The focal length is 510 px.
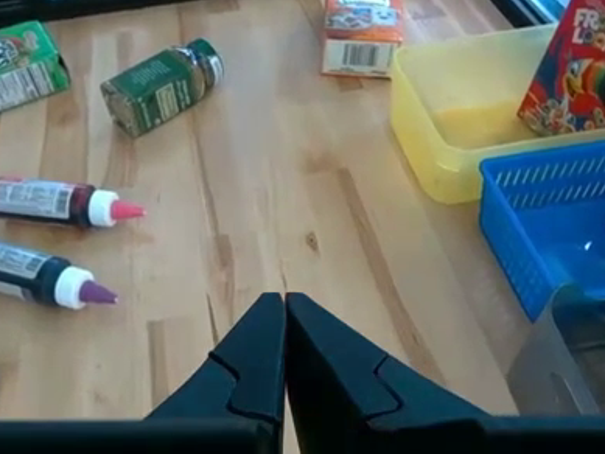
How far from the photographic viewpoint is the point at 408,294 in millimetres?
363

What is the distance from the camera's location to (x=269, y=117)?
0.47m

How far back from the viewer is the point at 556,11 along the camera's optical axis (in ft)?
1.79

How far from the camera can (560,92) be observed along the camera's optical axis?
0.43 m

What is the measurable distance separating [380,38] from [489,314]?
0.876ft

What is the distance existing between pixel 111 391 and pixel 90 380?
0.053 feet

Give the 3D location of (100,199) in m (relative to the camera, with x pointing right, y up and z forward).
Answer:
(-0.152, 0.021, 0.365)

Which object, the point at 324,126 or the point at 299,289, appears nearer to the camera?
the point at 299,289

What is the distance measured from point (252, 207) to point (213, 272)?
0.07m

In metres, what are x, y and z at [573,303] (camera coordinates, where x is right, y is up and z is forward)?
(0.147, -0.042, 0.294)

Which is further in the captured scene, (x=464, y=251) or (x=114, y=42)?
(x=114, y=42)

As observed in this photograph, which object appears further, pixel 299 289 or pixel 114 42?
pixel 114 42

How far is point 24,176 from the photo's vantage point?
0.41 m

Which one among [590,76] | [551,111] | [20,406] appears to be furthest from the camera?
[551,111]

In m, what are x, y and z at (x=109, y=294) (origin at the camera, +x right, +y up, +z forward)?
(-0.131, -0.046, 0.330)

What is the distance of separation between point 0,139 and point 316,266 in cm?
31.8

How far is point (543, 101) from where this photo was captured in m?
0.44

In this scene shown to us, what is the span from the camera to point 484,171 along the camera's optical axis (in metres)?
0.36

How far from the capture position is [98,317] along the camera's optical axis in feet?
1.11

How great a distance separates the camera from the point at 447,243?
0.39 meters

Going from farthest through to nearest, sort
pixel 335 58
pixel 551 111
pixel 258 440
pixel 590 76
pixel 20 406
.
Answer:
pixel 335 58, pixel 551 111, pixel 590 76, pixel 20 406, pixel 258 440

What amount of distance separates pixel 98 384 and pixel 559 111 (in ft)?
1.34

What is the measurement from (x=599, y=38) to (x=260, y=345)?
15.94 inches
